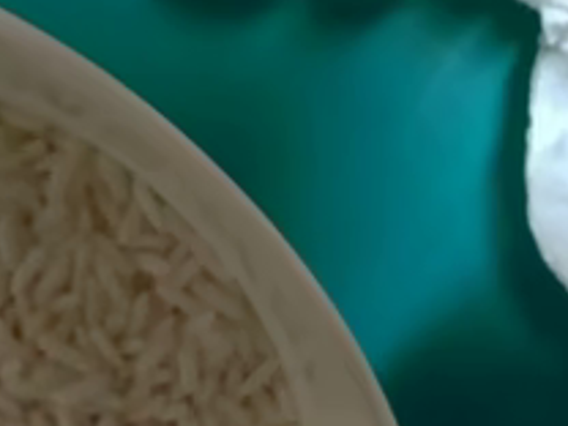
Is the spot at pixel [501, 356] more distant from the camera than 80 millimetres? yes
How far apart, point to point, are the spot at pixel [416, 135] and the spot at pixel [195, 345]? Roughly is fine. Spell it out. thirty-seven millimetres
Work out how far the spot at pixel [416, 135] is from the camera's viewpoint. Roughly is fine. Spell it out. one hundred nine millimetres
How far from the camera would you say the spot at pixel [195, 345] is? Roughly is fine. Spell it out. one hundred millimetres
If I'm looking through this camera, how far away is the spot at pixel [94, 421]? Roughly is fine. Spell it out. one hundred one millimetres
